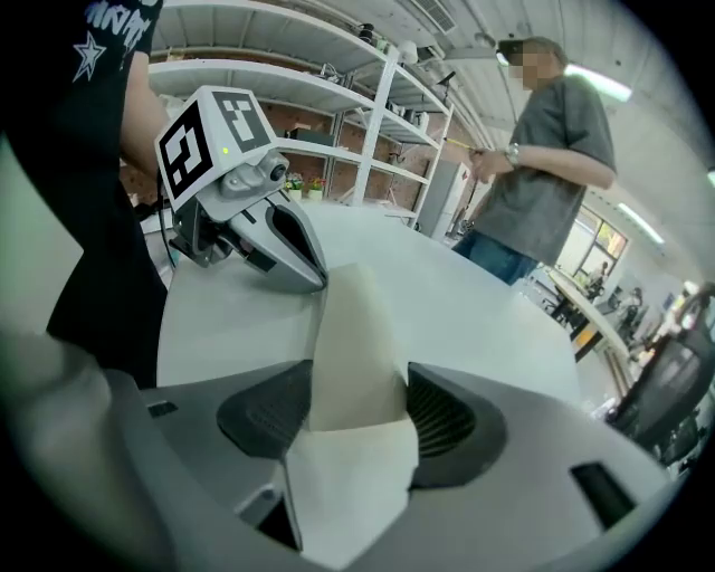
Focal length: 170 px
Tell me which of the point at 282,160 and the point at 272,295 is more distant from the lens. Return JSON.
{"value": "point at 272,295"}
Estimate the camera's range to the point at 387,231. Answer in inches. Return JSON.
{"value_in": 18.3}
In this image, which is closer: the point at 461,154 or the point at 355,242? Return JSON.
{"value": "point at 355,242"}
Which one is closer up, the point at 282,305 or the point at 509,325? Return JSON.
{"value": "point at 282,305"}
